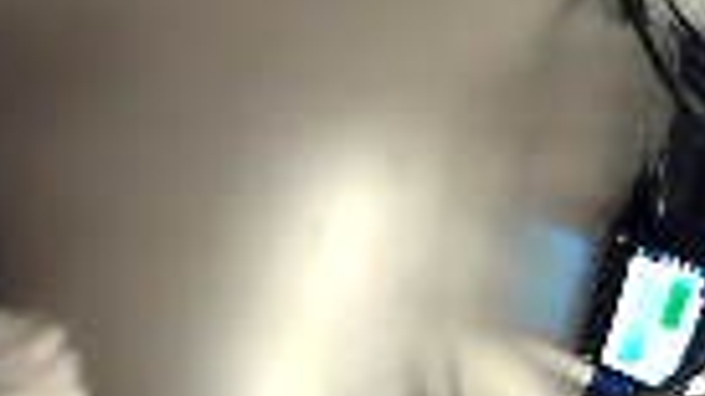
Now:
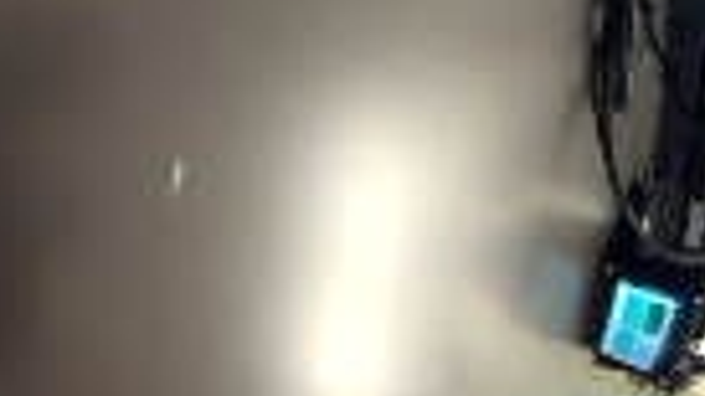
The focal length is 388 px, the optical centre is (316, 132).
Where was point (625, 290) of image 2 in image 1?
[640, 270]
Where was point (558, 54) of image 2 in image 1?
out of view
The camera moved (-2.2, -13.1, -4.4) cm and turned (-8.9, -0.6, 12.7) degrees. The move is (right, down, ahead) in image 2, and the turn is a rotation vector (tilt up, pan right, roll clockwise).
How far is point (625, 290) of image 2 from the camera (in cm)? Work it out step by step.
Match in image 1: (640, 270)
Lens distortion: too large to triangulate
Estimated depth ≈ 27.3 cm
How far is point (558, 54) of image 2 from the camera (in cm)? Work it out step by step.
Match in image 1: out of view, so can't triangulate
Estimated depth ≈ 17.9 cm
